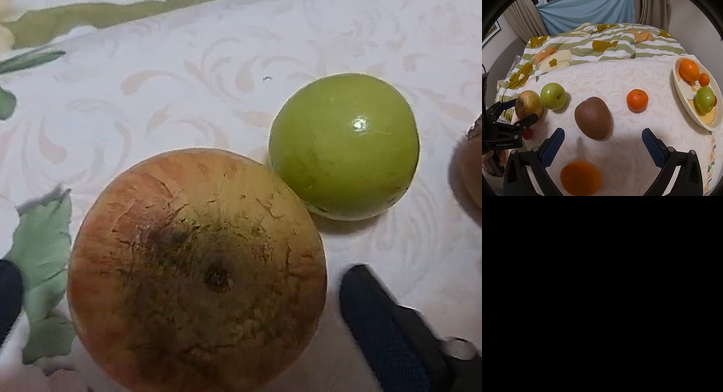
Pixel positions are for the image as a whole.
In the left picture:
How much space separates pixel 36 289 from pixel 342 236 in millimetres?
122

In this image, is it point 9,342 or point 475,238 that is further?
point 475,238

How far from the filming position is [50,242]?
14.1cm

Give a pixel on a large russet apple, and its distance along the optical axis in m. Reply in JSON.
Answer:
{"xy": [196, 279], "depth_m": 0.087}

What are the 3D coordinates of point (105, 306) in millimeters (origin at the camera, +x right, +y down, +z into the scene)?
(-29, 25, 81)

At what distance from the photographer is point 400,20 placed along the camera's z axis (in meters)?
0.21

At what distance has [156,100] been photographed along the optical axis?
0.563 ft

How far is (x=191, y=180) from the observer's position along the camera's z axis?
94mm

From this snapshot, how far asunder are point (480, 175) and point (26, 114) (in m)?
0.21

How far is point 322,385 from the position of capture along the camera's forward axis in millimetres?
133

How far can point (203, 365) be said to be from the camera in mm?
83

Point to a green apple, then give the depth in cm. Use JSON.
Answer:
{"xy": [344, 146], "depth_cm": 12.0}

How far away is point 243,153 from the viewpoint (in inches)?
6.54

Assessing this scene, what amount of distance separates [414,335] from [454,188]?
116 millimetres

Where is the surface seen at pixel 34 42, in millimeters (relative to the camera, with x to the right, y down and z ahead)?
(-246, -184, 402)

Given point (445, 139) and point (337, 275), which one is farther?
point (445, 139)

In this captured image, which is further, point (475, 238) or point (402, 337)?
point (475, 238)

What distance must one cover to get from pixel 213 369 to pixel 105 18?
439 millimetres

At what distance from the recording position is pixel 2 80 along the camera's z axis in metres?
0.17
